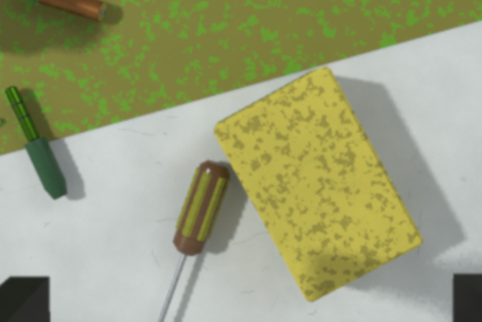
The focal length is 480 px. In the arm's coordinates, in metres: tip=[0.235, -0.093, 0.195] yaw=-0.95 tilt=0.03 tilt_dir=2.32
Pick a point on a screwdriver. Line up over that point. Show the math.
Screwdriver: pixel (193, 228)
Where the gripper would land: (239, 207)
Error right in the image ≈ -0.022 m
Error up in the image ≈ -0.006 m
Image right, in the arm's axes = (cos(yaw), sin(yaw)) = (cos(-0.95), sin(-0.95)) = (0.582, -0.813)
Image up, in the arm's axes = (-sin(yaw), cos(yaw)) = (0.813, 0.582)
Move = error right × image right + error up × image up = -0.022 × (0.582, -0.813) + (-0.006) × (0.813, 0.582) = (-0.018, 0.014) m
Goal = tip + move = (0.235, -0.093) + (-0.018, 0.014) = (0.217, -0.079) m
Distance to move = √((-0.018)² + 0.014²) = 0.023 m
Lined up before moving (within 0.02 m)? 0.023 ≥ 0.02, so no
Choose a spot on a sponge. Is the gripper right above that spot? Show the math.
Sponge: pixel (318, 184)
Where the gripper would land: (239, 207)
Error right in the image ≈ 0.035 m
Error up in the image ≈ 0.018 m
Image right, in the arm's axes = (cos(yaw), sin(yaw)) = (cos(-0.95), sin(-0.95)) = (0.582, -0.813)
Image up, in the arm's axes = (-sin(yaw), cos(yaw)) = (0.813, 0.582)
Move = error right × image right + error up × image up = 0.035 × (0.582, -0.813) + 0.018 × (0.813, 0.582) = (0.035, -0.018) m
Goal = tip + move = (0.235, -0.093) + (0.035, -0.018) = (0.270, -0.111) m
Distance to move = √(0.035² + (-0.018)²) = 0.039 m
Lined up (within 0.02 m)? 0.039 ≥ 0.02, so no
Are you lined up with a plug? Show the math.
Plug: pixel (39, 148)
Where the gripper would land: (239, 207)
Error right in the image ≈ -0.100 m
Error up in the image ≈ 0.032 m
Image right, in the arm's axes = (cos(yaw), sin(yaw)) = (cos(-0.95), sin(-0.95)) = (0.582, -0.813)
Image up, in the arm's axes = (-sin(yaw), cos(yaw)) = (0.813, 0.582)
Move = error right × image right + error up × image up = -0.100 × (0.582, -0.813) + 0.032 × (0.813, 0.582) = (-0.032, 0.100) m
Goal = tip + move = (0.235, -0.093) + (-0.032, 0.100) = (0.203, 0.007) m
Distance to move = √((-0.032)² + 0.100²) = 0.105 m
Lined up (within 0.02 m)? 0.105 ≥ 0.02, so no
